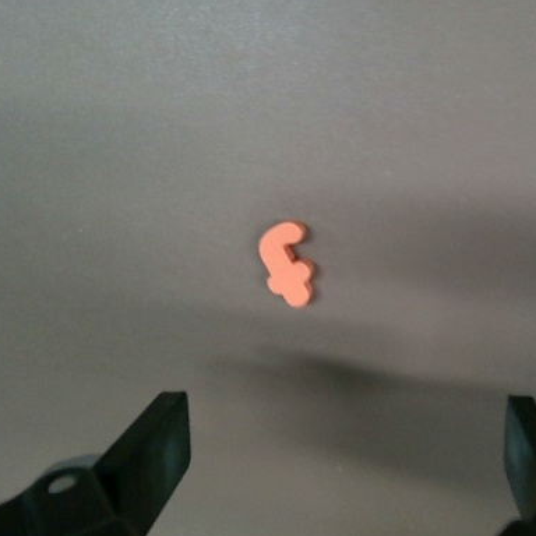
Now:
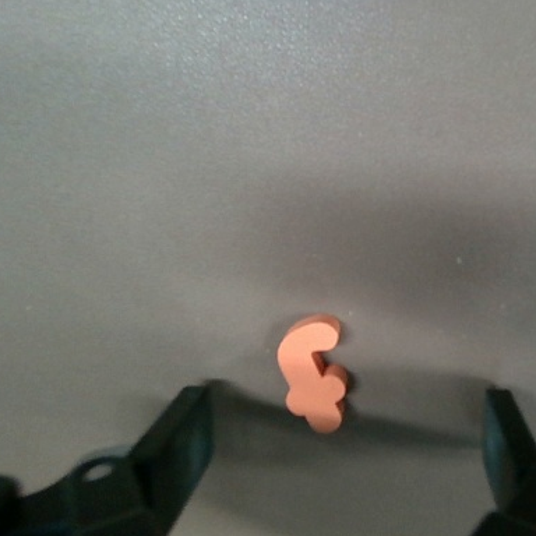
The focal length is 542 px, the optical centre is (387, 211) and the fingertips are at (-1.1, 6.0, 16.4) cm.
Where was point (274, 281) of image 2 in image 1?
[254, 198]
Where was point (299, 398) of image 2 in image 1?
[277, 281]
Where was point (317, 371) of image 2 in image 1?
[289, 259]
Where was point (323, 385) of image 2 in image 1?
[294, 270]
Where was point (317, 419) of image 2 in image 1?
[291, 296]
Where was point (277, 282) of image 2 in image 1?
[256, 199]
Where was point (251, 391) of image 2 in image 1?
[243, 281]
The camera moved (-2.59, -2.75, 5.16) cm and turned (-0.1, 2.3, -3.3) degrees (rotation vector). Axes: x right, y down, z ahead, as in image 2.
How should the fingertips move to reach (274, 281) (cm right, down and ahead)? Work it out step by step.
Match in image 1: (254, 198)
Lens distortion: small
Corrected for the turn = (254, 198) rotated by (0.1, -2.3, 3.3) degrees = (232, 189)
Shift in y = 189 - 281 = -92 px
Pixels from centre = 189 - 211 = -22 px
Depth = (focal length * move down - pixels from centre * move ahead) / shift = (542 * (-2.75) - (-22) * 5.16) / (-92) = (-1490.5 - (-113.52)) / (-92) = -1376.98 / (-92) = 15.0 cm
Right of the camera = (x - centre x) * depth / focal length = (274 - 387) * 15.0 / 542 = -3.1 cm
Down from the camera = (y - centre y) * depth / focal length = (281 - 211) * 15.0 / 542 = 1.9 cm
From the fingertips = (right, down, depth) - fingertips = (-3.1, 1.9, 15.0) - (-1.1, 6.0, 16.4) = (-2.0, -4.1, -1.4) cm
If I closed now, would that point be between the fingertips? no
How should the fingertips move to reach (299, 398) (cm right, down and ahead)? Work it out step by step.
Match in image 1: (277, 281)
Lens distortion: small
Corrected for the turn = (277, 281) rotated by (0.1, -2.3, 3.3) degrees = (250, 274)
Shift in y = 274 - 398 = -124 px
Pixels from centre = 274 - 211 = 63 px
Depth = (focal length * move down - pixels from centre * move ahead) / shift = (542 * (-2.75) - 63 * 5.16) / (-124) = (-1490.5 - 325.08) / (-124) = -1815.58 / (-124) = 14.6 cm
Right of the camera = (x - centre x) * depth / focal length = (299 - 387) * 14.6 / 542 = -2.4 cm
Down from the camera = (y - centre y) * depth / focal length = (398 - 211) * 14.6 / 542 = 5.0 cm
From the fingertips = (right, down, depth) - fingertips = (-2.4, 5.0, 14.6) - (-1.1, 6.0, 16.4) = (-1.3, -1.0, -1.8) cm
If I closed now, would that point be between the fingertips? maybe
